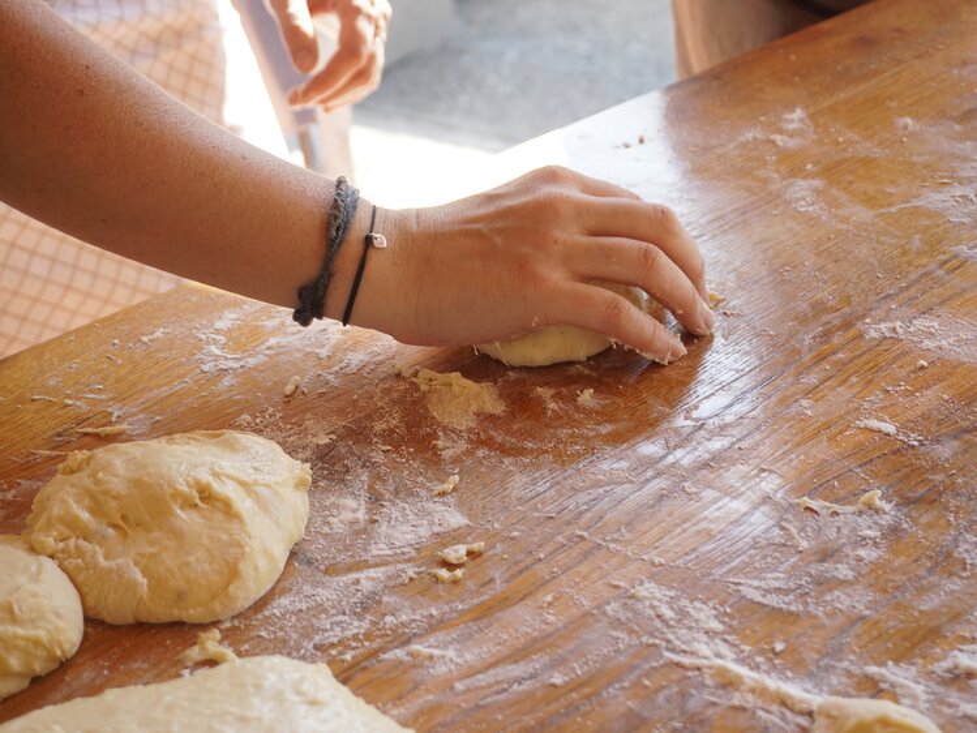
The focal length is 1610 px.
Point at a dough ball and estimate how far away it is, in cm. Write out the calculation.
Position in the image: (174, 524)
Edges: (30, 543), (307, 506)
Apparent size = sqrt((307 - 30)^2 + (543 - 506)^2) = 279 px
True size ≈ 10.3 cm
Distance from the camera = focal length * true size / apparent size = 1610 * 10.3 / 279 = 59.4 cm
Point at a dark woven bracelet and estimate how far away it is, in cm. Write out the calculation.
Position in the image: (333, 247)
Edges: (304, 325), (350, 185)
Apparent size = sqrt((350 - 304)^2 + (325 - 185)^2) = 147 px
True size ≈ 6.1 cm
Distance from the camera = focal length * true size / apparent size = 1610 * 6.1 / 147 = 66.8 cm
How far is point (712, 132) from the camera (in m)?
0.86
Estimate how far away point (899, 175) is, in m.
0.80
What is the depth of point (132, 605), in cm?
57.6
